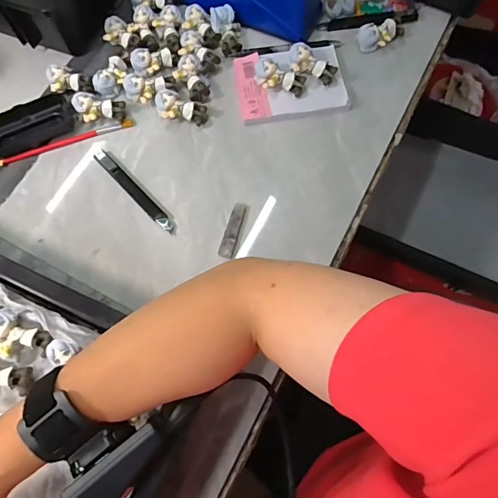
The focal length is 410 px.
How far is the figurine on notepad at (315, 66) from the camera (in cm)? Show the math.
Edge pixels: (289, 50), (332, 82)
Real span across the view ≈ 6.2 cm
Span in pixels = sqrt((332 - 289)^2 + (82 - 50)^2) = 54 px
Distance = focal length * real span / span in pixels = 410 * 6.2 / 54 = 47.1 cm
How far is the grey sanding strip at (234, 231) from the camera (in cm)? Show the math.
Edge pixels: (241, 203), (224, 258)
Real span across the view ≈ 6.1 cm
Span in pixels = sqrt((241 - 224)^2 + (258 - 203)^2) = 58 px
Distance = focal length * real span / span in pixels = 410 * 6.1 / 58 = 43.1 cm
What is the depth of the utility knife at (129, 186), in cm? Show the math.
Edge pixels: (98, 151), (173, 231)
Real span across the view ≈ 12.1 cm
Span in pixels = sqrt((173 - 98)^2 + (231 - 151)^2) = 110 px
Distance = focal length * real span / span in pixels = 410 * 12.1 / 110 = 45.1 cm
